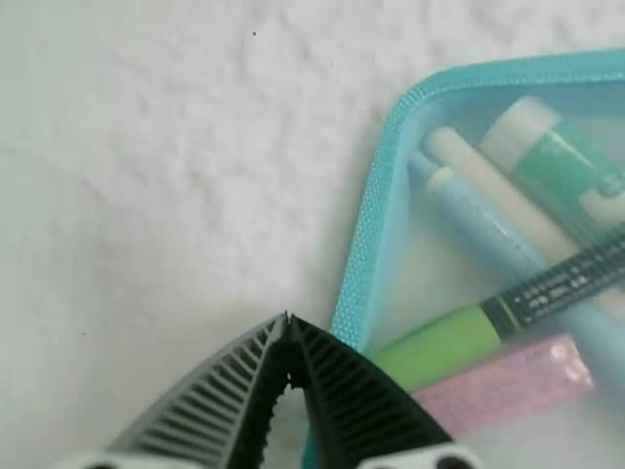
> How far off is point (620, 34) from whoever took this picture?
approx. 5.9 in
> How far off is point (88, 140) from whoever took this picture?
approx. 7.6 in
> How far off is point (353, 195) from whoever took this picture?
approx. 6.3 in
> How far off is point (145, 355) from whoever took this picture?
approx. 6.5 in
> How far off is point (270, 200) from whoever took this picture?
approx. 6.6 in
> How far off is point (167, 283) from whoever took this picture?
approx. 6.7 in
